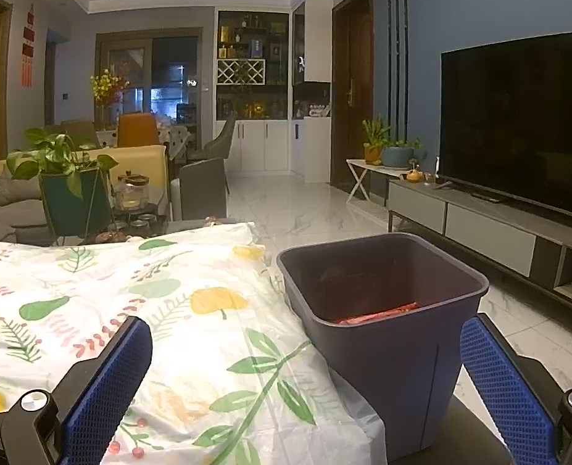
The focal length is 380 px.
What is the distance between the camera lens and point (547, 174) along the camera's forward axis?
59.30 inches

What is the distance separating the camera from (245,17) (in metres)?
4.644

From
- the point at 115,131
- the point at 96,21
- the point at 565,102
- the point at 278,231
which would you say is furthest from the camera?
the point at 96,21

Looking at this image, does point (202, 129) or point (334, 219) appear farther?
point (202, 129)

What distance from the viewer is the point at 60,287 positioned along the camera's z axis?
0.514 m

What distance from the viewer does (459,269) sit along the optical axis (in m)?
0.457

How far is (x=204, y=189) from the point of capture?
2.403 m

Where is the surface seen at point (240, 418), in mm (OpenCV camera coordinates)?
(-39, 156, 292)

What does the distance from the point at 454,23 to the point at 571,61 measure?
1.163m

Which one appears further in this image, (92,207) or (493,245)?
(493,245)

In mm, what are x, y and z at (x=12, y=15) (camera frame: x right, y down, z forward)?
(-2750, -2080, 2574)

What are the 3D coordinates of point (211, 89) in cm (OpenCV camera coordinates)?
(-102.7, -191.5, 484.4)

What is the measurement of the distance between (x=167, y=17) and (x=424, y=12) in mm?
3541

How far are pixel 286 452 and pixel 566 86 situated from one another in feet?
6.003

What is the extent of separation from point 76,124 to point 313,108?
9.887 ft

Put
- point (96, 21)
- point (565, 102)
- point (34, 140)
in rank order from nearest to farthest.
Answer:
point (34, 140)
point (565, 102)
point (96, 21)

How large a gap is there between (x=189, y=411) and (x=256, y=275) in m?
0.284

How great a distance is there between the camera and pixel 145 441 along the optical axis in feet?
0.865

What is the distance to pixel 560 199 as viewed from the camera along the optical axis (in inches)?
56.41

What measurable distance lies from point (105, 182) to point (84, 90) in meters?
4.657

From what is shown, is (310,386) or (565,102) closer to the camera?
(310,386)

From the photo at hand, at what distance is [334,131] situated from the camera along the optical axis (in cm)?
465.2

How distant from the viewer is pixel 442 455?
0.491 meters
